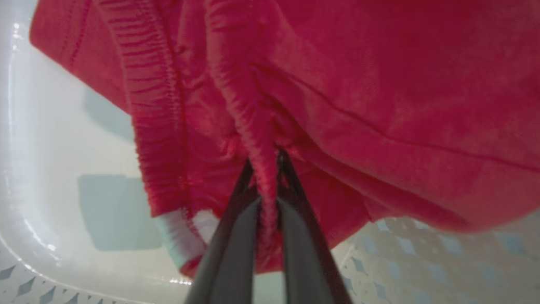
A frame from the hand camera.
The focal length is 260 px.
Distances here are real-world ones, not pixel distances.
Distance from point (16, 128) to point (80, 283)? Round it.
8 cm
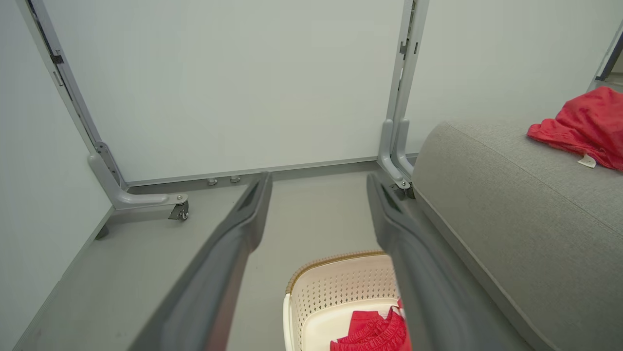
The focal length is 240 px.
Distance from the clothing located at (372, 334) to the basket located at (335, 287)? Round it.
11 cm
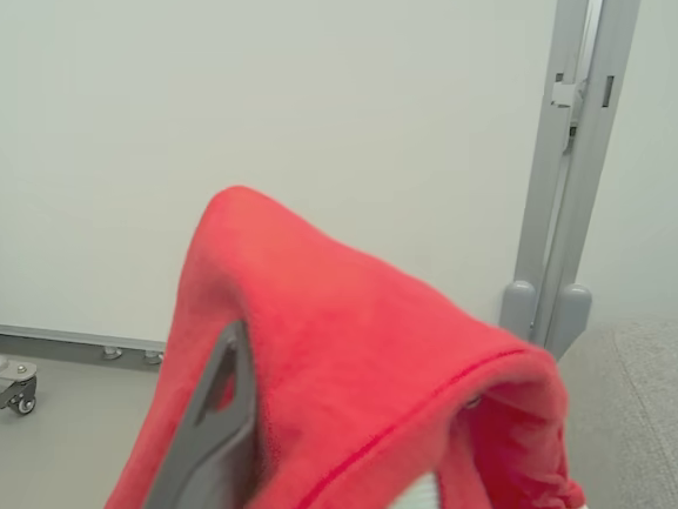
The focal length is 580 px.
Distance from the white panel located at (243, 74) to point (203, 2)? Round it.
10 cm
